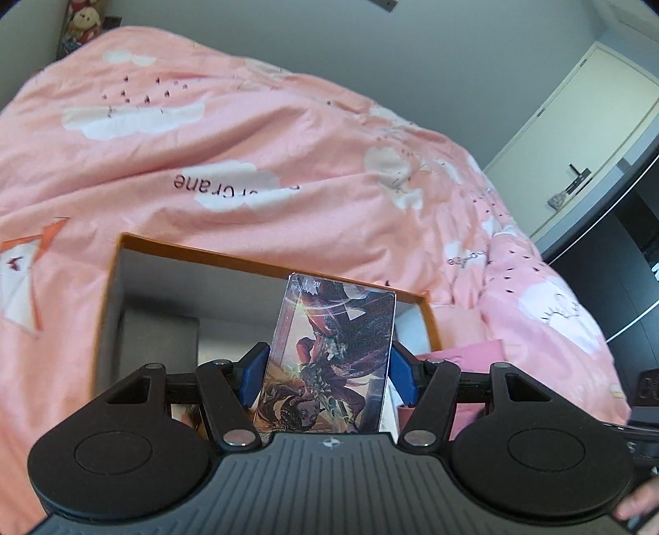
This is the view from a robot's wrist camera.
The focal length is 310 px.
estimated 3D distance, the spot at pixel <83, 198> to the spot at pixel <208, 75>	46 cm
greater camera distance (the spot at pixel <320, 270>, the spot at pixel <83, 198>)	The spot at pixel <320, 270>
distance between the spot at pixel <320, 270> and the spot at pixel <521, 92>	244 cm
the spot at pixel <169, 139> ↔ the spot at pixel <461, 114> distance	225 cm
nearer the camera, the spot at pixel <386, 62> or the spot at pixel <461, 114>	The spot at pixel <386, 62>
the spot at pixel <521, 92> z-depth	173 cm
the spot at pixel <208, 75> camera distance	54 cm
